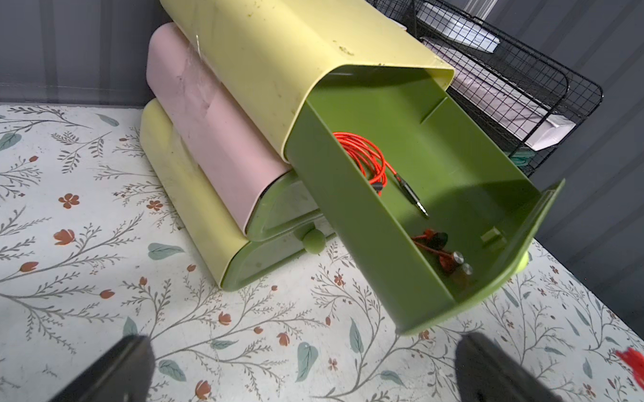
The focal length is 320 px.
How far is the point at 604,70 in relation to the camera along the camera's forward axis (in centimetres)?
59.3

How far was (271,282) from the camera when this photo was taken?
332 mm

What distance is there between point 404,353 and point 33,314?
1.056ft

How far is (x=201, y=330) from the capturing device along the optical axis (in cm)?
27.1

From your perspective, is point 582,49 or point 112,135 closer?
point 112,135

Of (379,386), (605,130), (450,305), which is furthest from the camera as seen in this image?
(605,130)

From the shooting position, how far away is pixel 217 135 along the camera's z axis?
23.3cm

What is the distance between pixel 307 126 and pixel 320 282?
218 millimetres

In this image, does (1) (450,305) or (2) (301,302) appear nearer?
(1) (450,305)

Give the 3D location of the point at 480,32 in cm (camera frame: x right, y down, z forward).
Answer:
(30.1, -30.5, 61.0)

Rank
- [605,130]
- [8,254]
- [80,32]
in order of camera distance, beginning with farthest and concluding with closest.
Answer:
[605,130]
[80,32]
[8,254]

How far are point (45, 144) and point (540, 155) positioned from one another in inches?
30.80

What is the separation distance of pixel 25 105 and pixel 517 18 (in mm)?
860

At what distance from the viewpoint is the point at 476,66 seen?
532mm

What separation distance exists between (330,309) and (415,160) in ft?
0.539

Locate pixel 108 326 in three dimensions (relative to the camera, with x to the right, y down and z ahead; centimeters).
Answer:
(-16.3, 8.8, 24.2)

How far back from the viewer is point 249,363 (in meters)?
0.273

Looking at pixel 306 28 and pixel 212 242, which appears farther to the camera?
pixel 212 242

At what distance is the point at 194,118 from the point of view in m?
0.248

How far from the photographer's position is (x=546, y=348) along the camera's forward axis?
1.481ft

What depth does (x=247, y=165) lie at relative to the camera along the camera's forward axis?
21.9 centimetres

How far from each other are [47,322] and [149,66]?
212mm

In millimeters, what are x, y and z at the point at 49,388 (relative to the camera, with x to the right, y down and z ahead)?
(-177, 113, 206)
